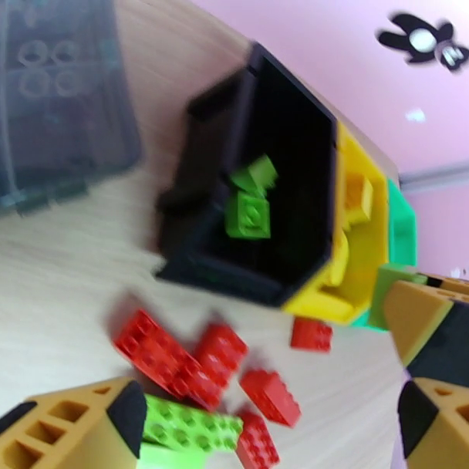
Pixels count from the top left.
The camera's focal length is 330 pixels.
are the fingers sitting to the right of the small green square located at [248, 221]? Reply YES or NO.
YES
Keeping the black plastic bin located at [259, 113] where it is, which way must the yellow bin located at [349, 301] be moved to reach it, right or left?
left
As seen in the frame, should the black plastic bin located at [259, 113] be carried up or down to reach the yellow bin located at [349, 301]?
down
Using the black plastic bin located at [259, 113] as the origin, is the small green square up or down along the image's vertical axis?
down
